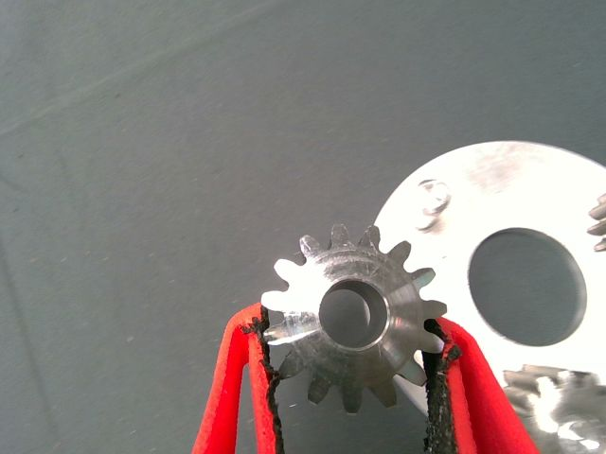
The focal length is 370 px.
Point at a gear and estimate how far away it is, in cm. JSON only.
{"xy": [358, 269], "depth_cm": 8.3}
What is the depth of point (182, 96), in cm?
19.7
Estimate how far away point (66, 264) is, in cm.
17.1
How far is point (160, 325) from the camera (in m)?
0.161
